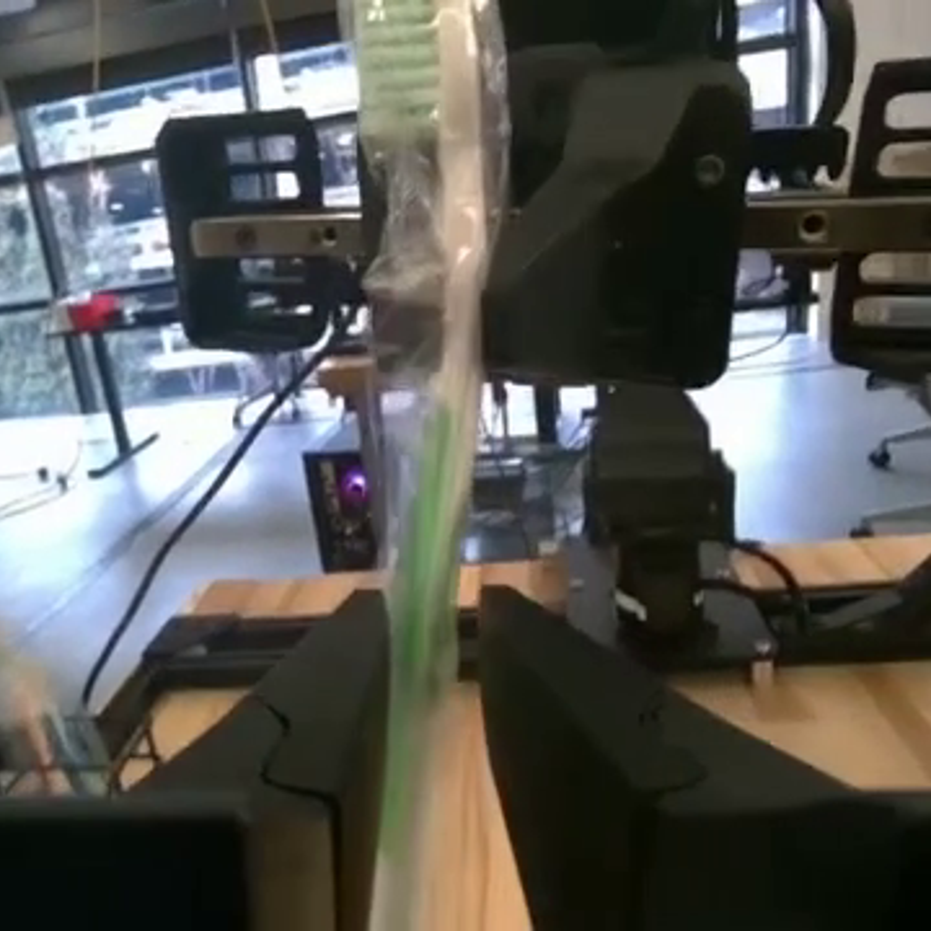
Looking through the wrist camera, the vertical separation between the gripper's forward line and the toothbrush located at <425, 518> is 13 millimeters up.
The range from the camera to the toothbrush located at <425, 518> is 108 millimeters.
